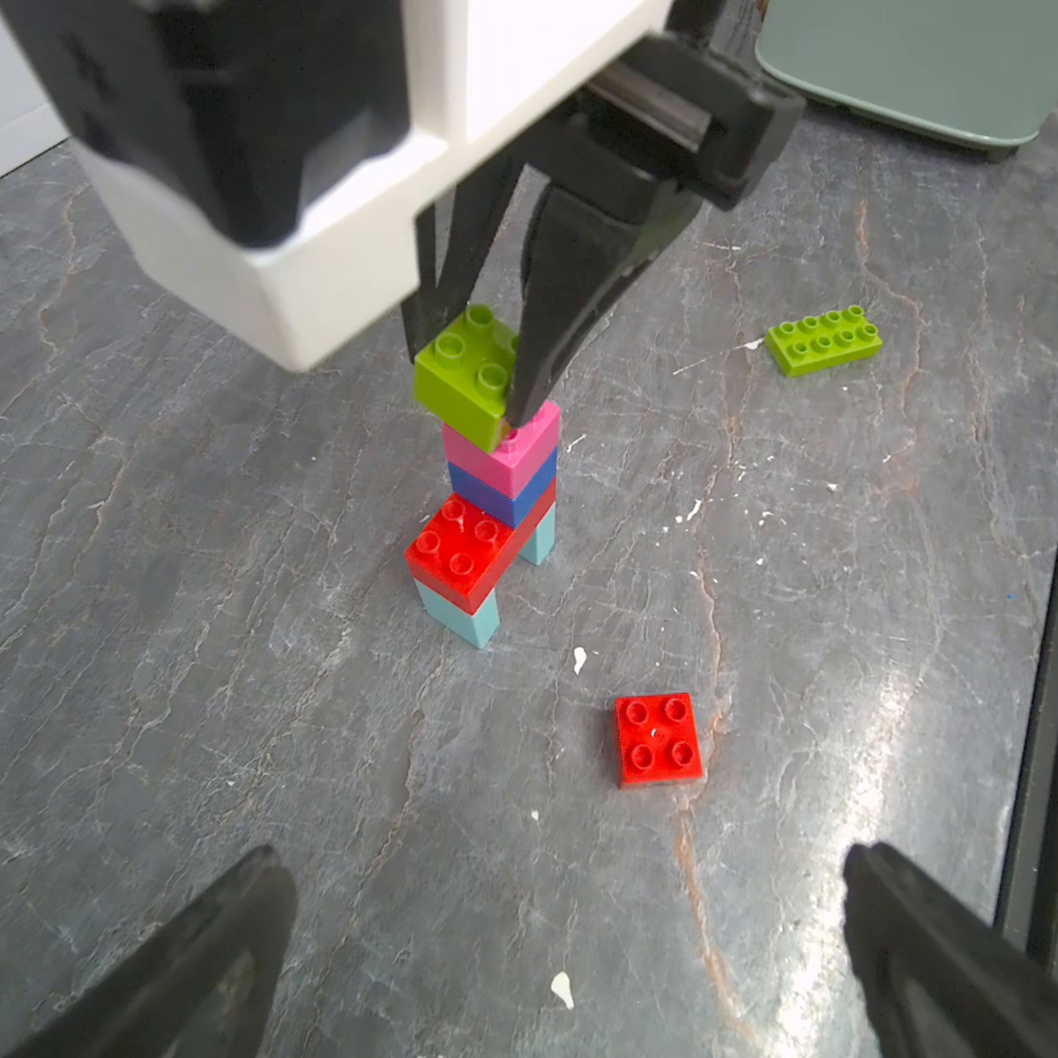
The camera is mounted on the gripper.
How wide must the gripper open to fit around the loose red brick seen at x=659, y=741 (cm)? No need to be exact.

3 centimetres

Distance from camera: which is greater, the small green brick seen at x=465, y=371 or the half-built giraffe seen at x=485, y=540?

The half-built giraffe

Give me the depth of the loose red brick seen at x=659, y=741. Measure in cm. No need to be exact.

24 centimetres

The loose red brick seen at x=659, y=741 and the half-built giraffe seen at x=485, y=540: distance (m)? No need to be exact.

0.10 metres

